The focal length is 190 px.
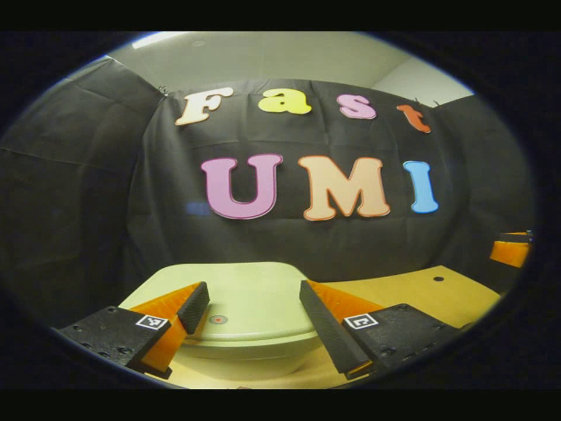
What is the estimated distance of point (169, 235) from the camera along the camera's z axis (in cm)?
68.2

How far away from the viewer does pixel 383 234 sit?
0.67 meters

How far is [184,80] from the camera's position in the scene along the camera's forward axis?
770 millimetres

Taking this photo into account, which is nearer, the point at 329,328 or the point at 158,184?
the point at 329,328

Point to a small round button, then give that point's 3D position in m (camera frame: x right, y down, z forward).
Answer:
[218,319], at (-0.046, 0.099, 0.117)

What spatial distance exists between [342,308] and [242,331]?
0.07m

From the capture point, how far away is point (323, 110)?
69.0cm

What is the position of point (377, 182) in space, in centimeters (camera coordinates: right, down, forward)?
(38.2, -12.4, 64.5)

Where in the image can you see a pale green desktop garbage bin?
(248, 304)

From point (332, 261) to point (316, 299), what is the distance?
630 mm

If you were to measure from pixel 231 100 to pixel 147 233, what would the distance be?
81.4cm

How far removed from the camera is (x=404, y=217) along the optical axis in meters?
0.65

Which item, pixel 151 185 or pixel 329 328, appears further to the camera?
pixel 151 185

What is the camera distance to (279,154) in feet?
2.15

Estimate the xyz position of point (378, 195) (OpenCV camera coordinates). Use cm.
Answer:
(38.4, -6.8, 64.6)

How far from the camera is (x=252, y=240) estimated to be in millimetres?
674

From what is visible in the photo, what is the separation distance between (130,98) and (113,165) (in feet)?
1.34

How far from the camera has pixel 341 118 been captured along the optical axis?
68.2 cm

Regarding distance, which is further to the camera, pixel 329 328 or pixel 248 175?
pixel 248 175
